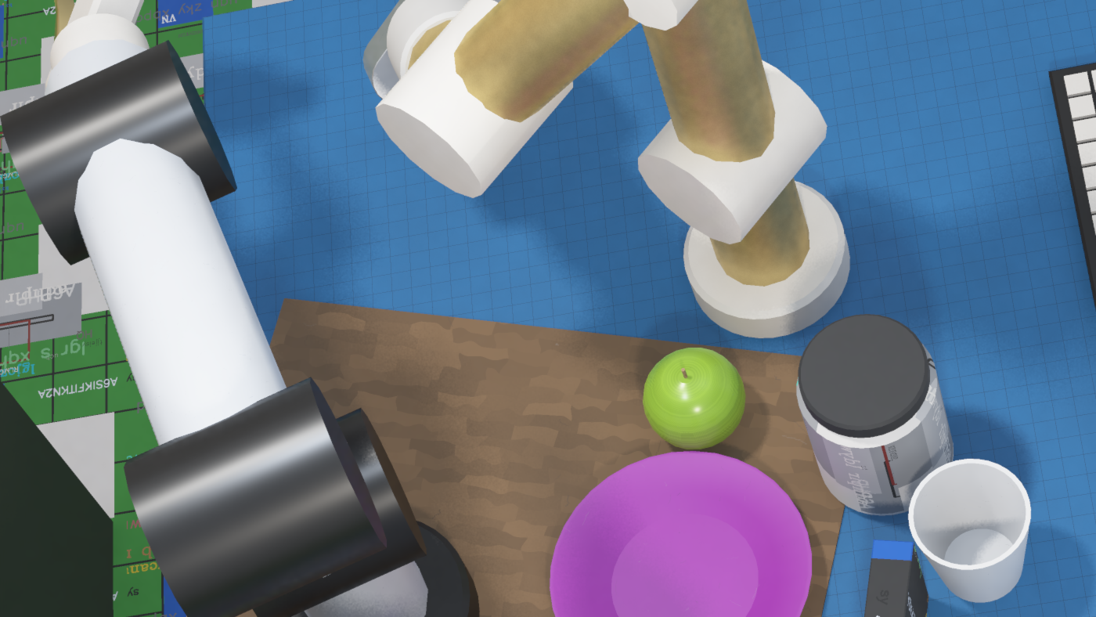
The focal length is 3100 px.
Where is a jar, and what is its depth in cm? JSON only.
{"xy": [873, 412], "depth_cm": 192.1}
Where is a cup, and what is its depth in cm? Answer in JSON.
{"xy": [972, 527], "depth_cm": 200.2}
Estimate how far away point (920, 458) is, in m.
1.966
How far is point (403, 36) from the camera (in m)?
1.991
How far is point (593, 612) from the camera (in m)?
2.025
